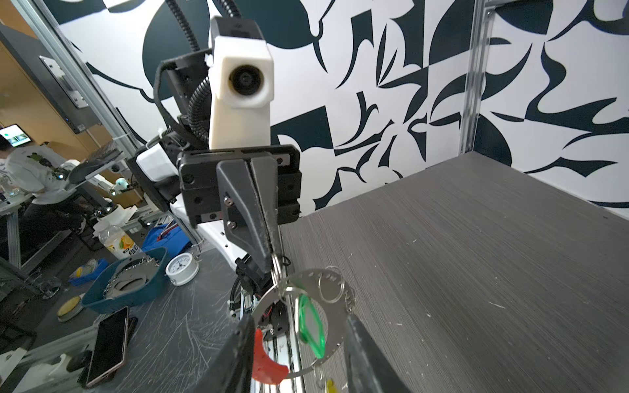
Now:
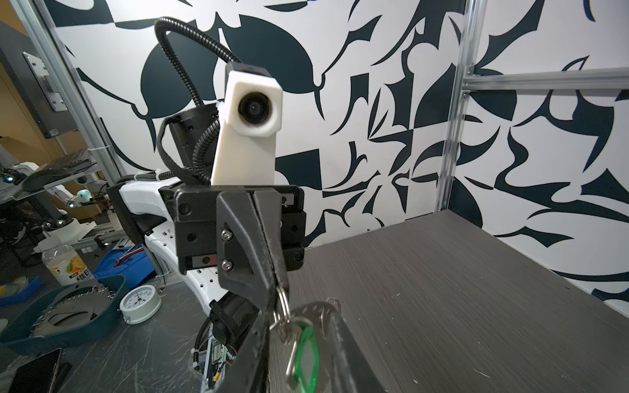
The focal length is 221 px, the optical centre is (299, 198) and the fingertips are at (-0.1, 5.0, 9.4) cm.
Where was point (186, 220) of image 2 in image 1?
[191, 188]
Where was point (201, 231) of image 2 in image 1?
[206, 195]
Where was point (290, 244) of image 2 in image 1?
[287, 201]
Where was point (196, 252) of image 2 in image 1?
[204, 211]
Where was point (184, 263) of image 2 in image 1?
[195, 220]
